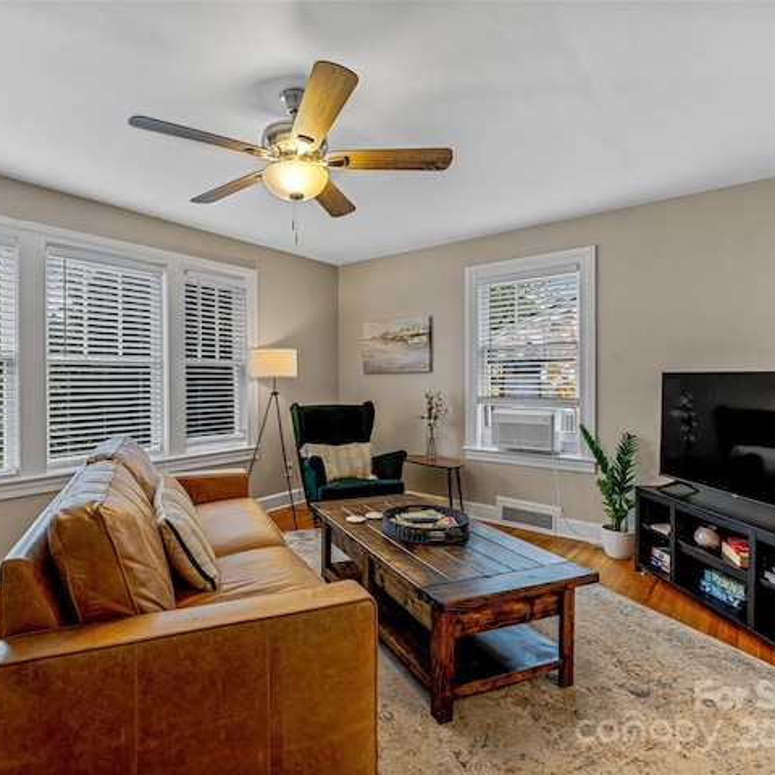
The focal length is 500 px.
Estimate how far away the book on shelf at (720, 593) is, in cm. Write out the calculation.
Endpoints: (699, 580), (747, 601)
Real size: about 27.5 cm
Size in pixels = sqrt((747 - 699)^2 + (601 - 580)^2) = 52 px
Distance = focal length * real size / size in pixels = 500 * 27.5 / 52 = 264.4 cm
